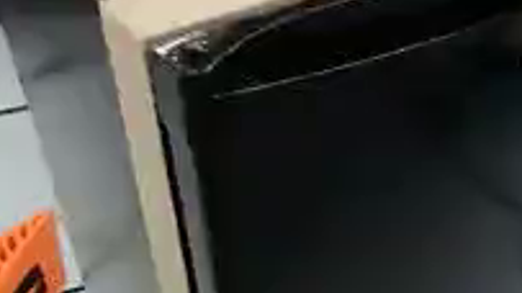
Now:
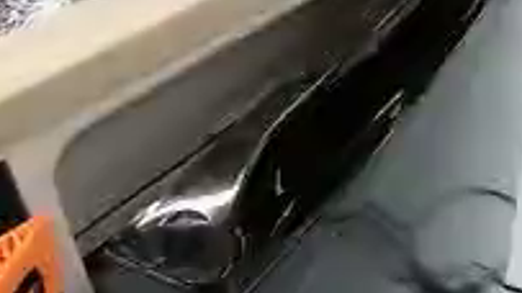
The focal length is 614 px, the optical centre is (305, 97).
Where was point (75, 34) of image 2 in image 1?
out of view
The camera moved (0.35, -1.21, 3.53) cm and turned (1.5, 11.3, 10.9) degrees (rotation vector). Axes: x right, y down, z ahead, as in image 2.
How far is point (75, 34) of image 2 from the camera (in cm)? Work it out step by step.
Match in image 1: out of view, so can't triangulate
Depth ≈ 23.8 cm
